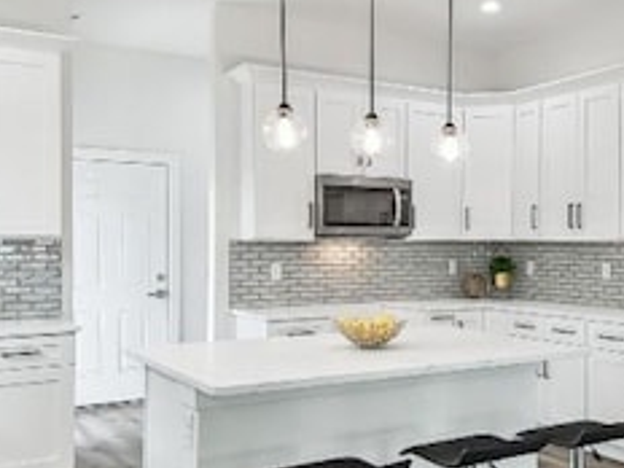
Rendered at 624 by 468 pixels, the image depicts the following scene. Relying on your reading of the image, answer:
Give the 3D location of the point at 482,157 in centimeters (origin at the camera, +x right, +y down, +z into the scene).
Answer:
(130, -57, 609)

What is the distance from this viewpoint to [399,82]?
6276 millimetres

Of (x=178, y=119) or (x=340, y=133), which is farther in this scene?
(x=178, y=119)

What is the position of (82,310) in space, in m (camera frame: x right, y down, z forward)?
(-1.83, 0.63, 6.99)

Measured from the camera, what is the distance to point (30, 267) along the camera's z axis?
5.07 m

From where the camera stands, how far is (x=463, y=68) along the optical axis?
265 inches

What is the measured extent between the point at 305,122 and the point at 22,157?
5.67 ft

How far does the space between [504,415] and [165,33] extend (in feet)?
13.8

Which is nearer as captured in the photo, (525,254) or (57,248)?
(57,248)

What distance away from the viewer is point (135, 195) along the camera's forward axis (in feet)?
23.3

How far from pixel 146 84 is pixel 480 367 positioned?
4725 mm

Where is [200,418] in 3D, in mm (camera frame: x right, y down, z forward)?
(-375, 645, 2943)

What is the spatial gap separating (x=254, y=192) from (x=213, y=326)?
0.94 meters

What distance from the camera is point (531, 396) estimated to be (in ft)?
12.0

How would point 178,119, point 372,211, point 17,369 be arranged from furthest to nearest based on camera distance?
point 178,119
point 372,211
point 17,369

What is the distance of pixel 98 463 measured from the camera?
528 cm

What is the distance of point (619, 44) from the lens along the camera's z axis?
5.60 m

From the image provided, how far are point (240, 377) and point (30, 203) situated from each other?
8.28 feet

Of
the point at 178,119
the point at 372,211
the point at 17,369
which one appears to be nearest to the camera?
the point at 17,369

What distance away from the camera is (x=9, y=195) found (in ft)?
15.7

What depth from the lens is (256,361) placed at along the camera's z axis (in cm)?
309

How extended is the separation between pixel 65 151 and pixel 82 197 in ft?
6.75

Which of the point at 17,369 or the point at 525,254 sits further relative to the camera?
the point at 525,254
